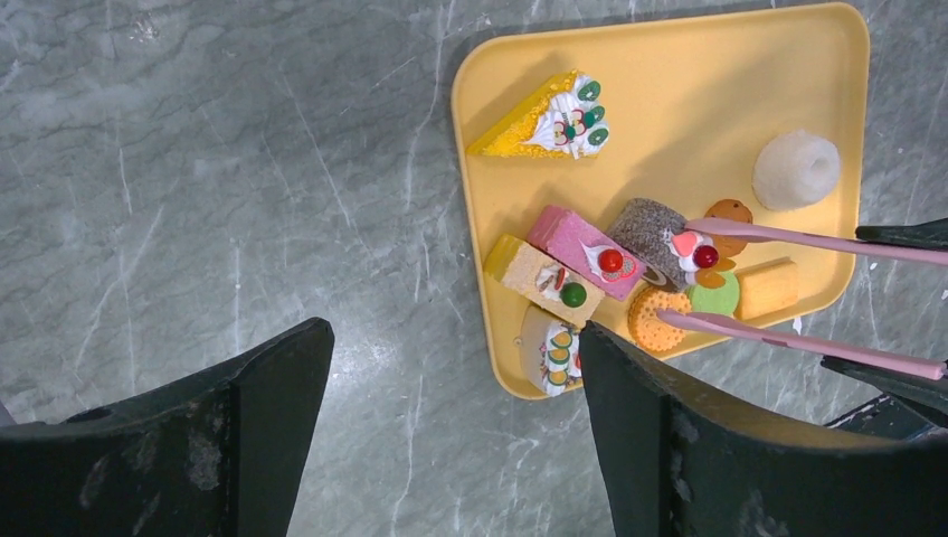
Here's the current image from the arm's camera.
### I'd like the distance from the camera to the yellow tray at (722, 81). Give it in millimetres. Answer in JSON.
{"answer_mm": 320}

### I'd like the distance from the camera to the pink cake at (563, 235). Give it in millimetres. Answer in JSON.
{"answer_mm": 272}

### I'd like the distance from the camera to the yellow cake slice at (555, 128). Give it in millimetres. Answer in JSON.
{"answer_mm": 252}

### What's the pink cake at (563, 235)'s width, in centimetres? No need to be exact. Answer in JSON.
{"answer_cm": 3}

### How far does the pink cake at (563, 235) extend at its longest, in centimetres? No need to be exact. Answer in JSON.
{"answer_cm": 7}

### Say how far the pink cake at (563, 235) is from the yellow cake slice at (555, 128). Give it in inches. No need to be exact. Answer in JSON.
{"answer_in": 2}

